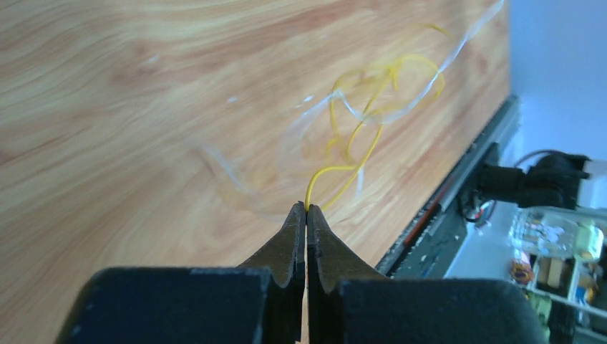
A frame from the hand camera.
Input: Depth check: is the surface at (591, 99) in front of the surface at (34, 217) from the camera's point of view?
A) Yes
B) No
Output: B)
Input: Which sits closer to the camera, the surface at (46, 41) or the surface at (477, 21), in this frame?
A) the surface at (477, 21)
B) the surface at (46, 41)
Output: B)
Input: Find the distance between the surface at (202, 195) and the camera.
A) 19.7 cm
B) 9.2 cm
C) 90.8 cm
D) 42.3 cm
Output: A)
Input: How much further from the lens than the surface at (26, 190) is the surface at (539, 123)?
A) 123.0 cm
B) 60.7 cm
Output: B)
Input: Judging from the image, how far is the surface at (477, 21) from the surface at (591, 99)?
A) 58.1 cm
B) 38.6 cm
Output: B)
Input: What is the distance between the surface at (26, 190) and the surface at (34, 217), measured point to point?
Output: 1.3 cm
